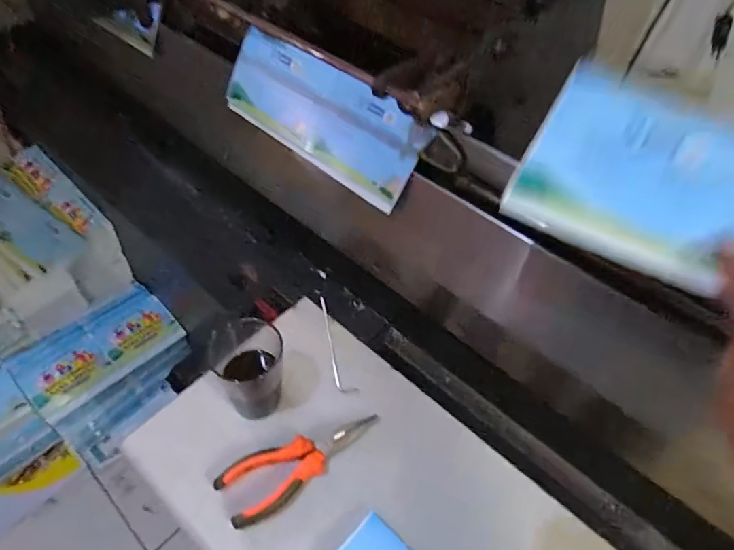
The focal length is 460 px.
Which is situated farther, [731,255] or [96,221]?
[96,221]

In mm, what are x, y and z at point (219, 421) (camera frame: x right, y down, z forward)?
(-146, 145, 457)

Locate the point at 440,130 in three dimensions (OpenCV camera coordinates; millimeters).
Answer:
(77, -152, 486)

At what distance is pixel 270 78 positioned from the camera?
617 mm

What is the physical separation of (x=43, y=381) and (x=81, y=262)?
260 mm

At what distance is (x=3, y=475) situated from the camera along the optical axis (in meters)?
0.988

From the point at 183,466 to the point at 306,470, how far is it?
0.112 meters

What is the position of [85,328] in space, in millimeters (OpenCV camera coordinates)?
(-630, 121, 1035)

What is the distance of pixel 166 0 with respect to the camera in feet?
2.164

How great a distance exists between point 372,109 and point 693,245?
368 mm

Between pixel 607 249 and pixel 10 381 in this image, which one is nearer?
pixel 607 249

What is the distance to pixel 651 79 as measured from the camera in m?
0.809

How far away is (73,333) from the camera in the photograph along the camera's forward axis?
102.5cm

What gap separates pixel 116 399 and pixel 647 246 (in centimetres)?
108.9

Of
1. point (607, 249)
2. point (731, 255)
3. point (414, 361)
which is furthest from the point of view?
point (414, 361)

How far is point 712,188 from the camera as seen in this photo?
1.043 ft

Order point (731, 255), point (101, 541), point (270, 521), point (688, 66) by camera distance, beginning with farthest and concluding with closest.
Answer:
1. point (101, 541)
2. point (688, 66)
3. point (270, 521)
4. point (731, 255)

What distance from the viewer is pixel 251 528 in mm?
402

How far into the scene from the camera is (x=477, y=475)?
437mm

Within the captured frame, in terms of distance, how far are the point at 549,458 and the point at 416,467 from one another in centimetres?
23.7

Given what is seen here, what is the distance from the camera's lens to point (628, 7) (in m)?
0.784

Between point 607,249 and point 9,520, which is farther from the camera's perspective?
point 9,520

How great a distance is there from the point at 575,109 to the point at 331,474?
0.367 meters
